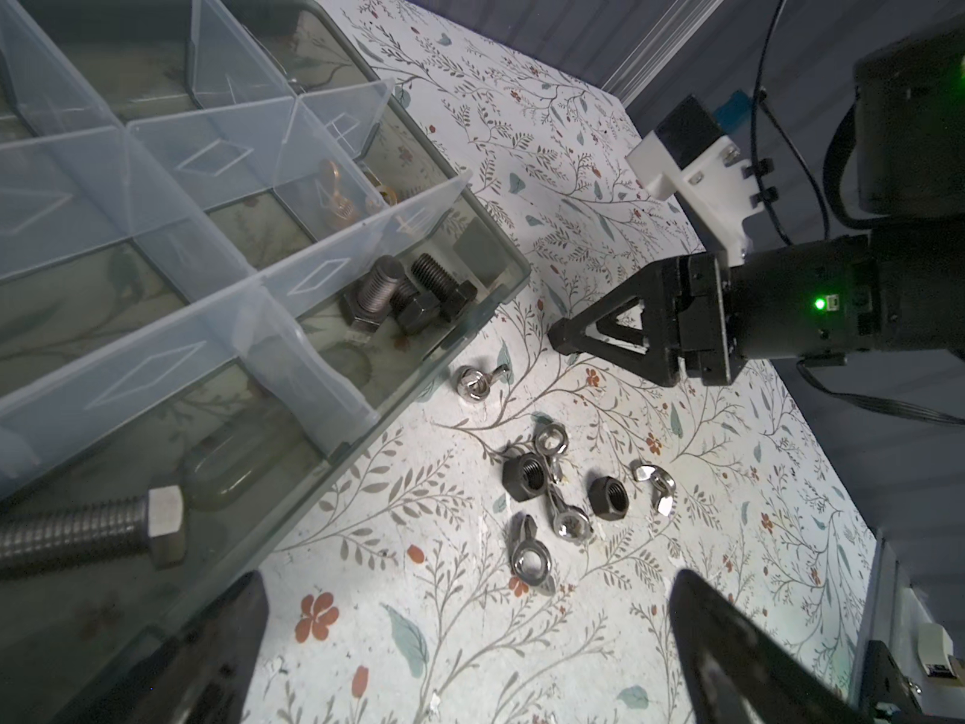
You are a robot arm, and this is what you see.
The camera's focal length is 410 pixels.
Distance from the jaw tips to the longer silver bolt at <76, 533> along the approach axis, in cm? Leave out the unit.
2.2

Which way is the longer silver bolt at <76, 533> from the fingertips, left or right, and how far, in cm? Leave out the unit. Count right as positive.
-11.3

